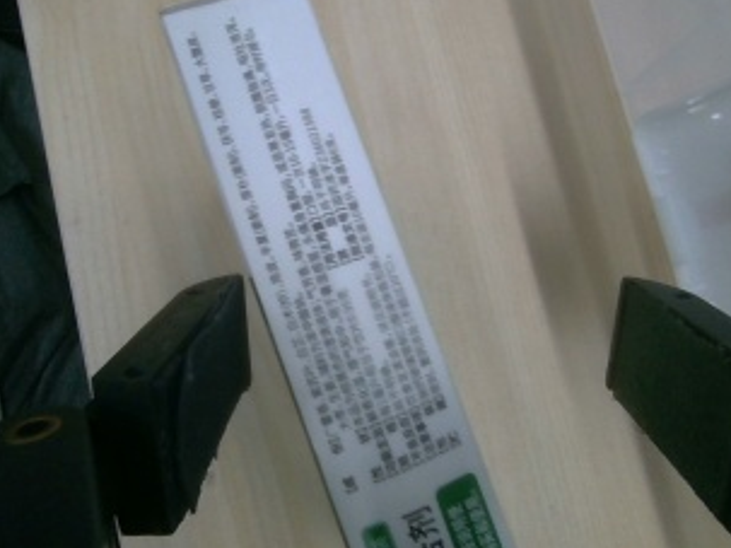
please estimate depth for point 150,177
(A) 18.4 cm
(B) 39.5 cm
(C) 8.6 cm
A
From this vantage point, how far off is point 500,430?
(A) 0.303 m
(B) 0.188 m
B
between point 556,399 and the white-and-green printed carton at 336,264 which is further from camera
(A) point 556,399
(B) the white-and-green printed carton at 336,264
A
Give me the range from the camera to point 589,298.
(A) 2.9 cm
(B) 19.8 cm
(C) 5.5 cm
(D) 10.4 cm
B
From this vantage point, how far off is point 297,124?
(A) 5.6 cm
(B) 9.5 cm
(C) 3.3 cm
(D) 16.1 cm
B
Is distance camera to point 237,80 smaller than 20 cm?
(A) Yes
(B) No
A
